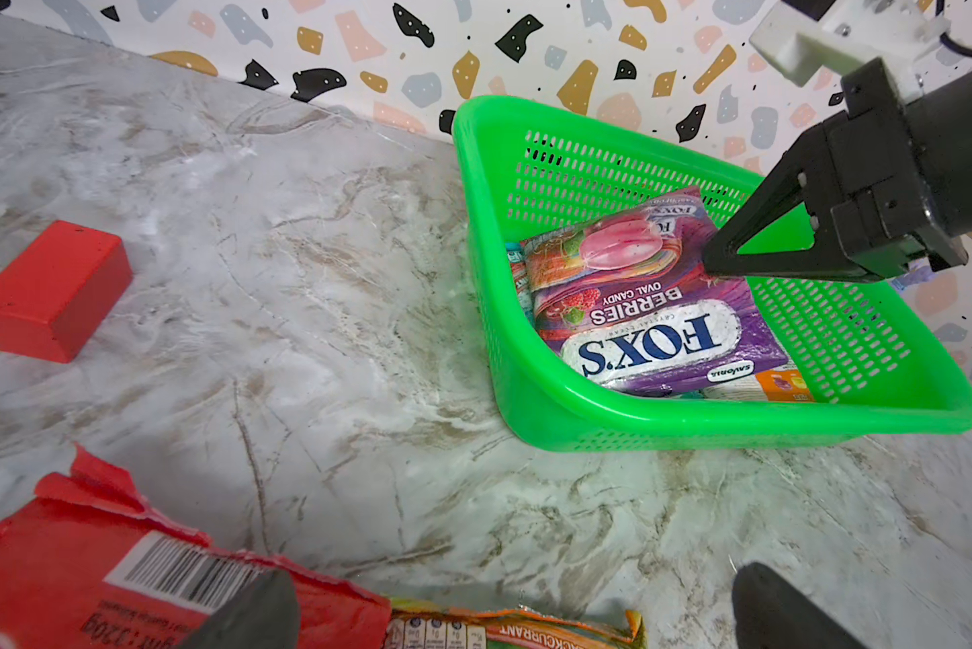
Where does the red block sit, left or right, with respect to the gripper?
left
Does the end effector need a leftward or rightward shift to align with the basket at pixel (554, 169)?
right
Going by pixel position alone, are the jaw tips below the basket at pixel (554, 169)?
yes
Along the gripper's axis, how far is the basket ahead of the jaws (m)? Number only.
0.318
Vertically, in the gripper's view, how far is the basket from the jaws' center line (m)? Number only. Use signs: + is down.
-0.033
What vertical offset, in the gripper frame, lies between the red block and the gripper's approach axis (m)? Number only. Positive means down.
-0.011
